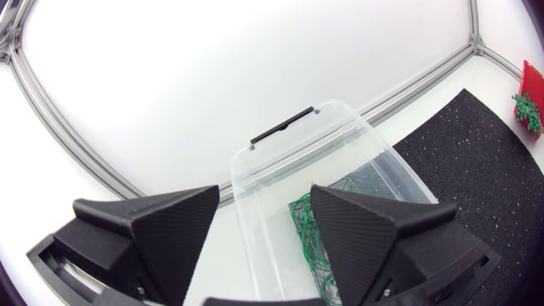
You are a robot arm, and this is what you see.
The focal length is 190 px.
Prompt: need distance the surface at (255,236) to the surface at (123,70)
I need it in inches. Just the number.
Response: 13.9

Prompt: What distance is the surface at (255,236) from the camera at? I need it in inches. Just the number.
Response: 7.8

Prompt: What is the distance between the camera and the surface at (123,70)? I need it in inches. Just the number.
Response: 10.7

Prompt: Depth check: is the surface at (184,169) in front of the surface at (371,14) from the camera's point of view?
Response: no

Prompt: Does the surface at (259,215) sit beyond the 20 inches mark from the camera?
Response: no

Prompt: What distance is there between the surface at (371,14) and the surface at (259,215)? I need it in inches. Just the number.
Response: 17.2

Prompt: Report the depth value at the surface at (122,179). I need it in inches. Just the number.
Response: 15.7

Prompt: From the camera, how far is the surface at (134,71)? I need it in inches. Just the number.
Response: 11.0

